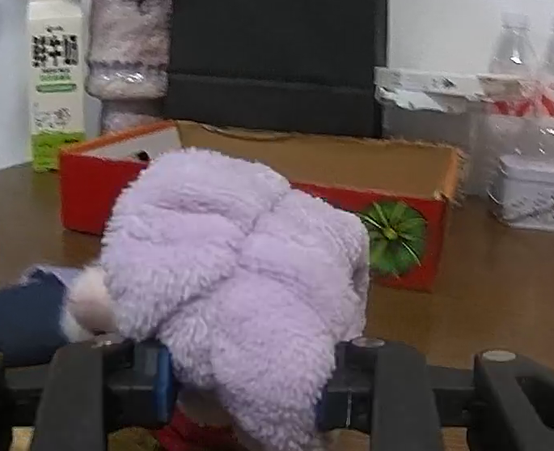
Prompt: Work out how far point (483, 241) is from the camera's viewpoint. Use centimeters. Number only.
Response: 54.9

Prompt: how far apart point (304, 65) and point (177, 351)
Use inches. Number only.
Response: 22.8

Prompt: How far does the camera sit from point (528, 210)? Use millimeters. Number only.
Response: 588

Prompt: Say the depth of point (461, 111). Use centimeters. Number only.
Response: 60.1

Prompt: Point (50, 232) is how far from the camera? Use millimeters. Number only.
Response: 512

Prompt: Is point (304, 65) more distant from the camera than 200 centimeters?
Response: No

